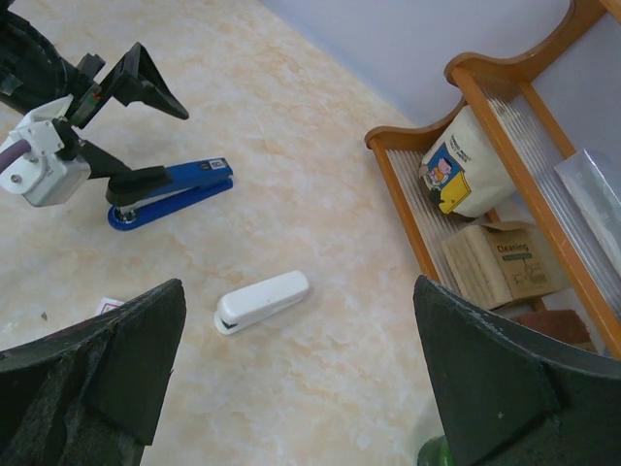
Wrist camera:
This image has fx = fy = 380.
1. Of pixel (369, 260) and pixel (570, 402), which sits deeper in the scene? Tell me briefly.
The more distant is pixel (369, 260).
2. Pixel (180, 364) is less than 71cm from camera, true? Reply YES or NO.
YES
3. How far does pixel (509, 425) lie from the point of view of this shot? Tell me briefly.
8.1cm.
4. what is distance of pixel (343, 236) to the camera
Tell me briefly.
Looks like 50.6cm.
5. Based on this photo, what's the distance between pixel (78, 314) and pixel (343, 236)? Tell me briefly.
My estimate is 31.4cm.
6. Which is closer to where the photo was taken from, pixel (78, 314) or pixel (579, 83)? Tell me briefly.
Pixel (78, 314) is nearer.
